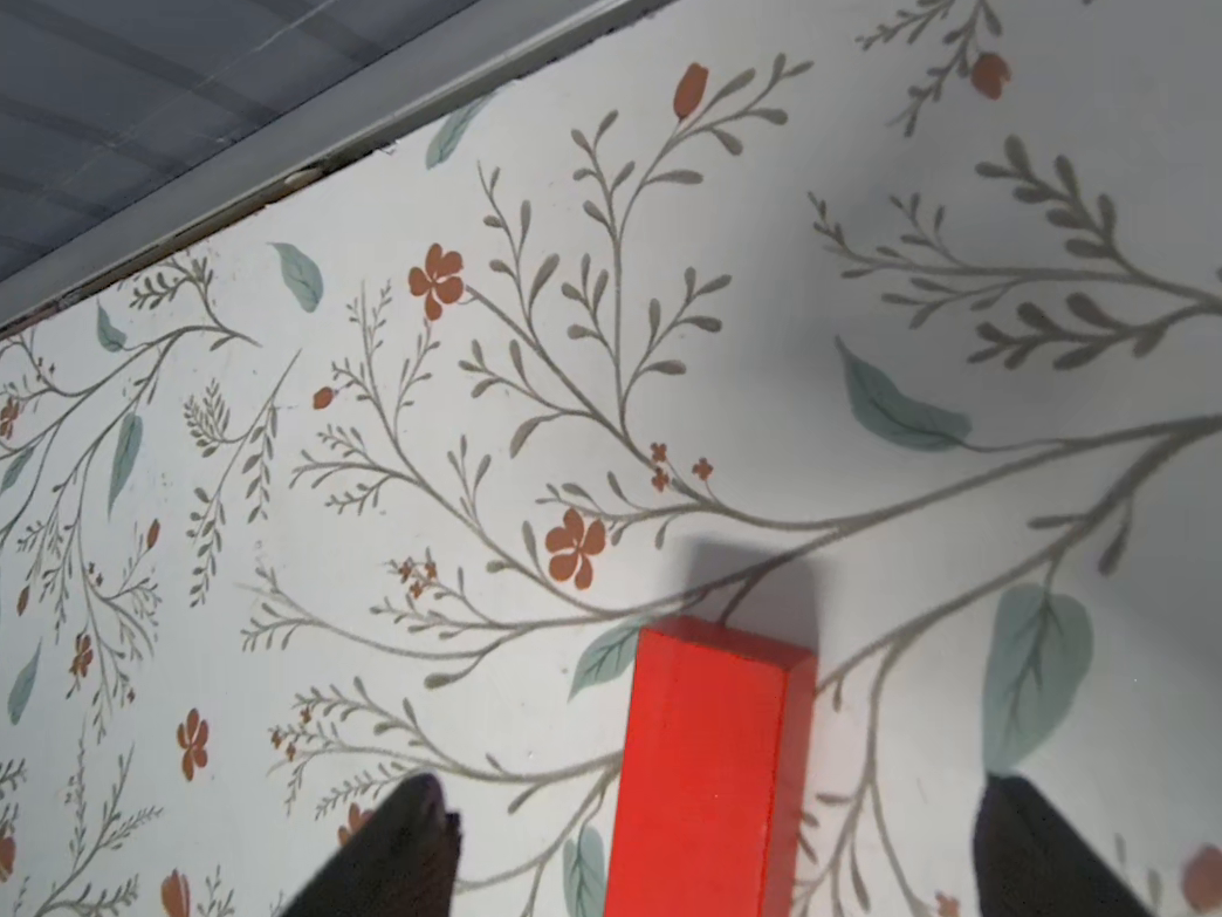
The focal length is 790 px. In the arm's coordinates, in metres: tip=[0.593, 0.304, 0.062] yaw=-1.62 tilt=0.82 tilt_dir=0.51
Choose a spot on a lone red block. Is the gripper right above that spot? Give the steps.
Lone red block: pixel (704, 836)
Going straight down, the gripper lands at: (858, 742)
Error right in the picture ≈ -0.021 m
Error up in the picture ≈ -0.013 m
Picture right, in the arm's axes = (cos(yaw), sin(yaw)) = (cos(-1.62), sin(-1.62)) = (-0.049, -0.999)
Picture up, in the arm's axes = (-sin(yaw), cos(yaw)) = (0.999, -0.049)
Move = error right × picture right + error up × picture up = -0.021 × (-0.049, -0.999) + (-0.013) × (0.999, -0.049) = (-0.012, 0.022) m
Goal = tip + move = (0.593, 0.304) + (-0.012, 0.022) = (0.581, 0.326) m
Distance to move = √((-0.012)² + 0.022²) = 0.025 m
Lined up (within 0.02 m)? 0.025 ≥ 0.02, so no
